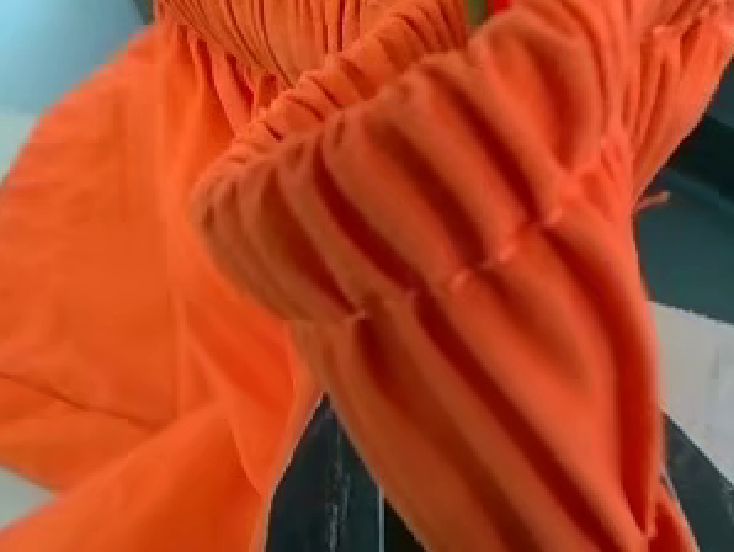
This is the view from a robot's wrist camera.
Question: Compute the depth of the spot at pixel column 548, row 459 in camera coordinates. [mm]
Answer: 60 mm

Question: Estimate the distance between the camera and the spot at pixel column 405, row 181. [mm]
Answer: 62 mm

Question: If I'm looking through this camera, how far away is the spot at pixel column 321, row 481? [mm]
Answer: 72 mm

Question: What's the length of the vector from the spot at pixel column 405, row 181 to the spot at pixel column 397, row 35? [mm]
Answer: 20 mm

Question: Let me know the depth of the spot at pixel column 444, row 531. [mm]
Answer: 62 mm

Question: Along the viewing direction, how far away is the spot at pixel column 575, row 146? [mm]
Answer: 64 mm

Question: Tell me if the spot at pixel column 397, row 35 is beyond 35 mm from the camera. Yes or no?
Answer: yes

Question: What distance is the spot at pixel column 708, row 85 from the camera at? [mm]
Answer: 77 mm

